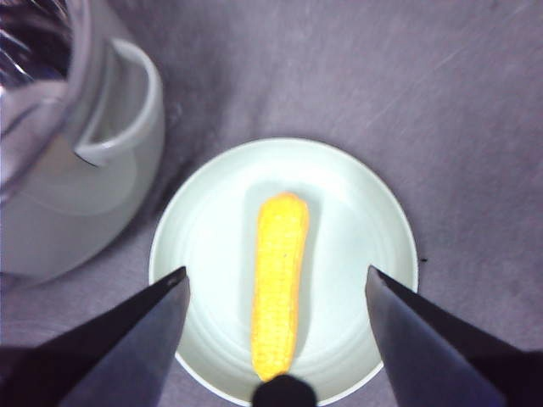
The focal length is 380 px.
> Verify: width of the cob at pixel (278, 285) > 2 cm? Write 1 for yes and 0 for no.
1
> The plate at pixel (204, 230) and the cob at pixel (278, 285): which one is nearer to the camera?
I'd say the cob.
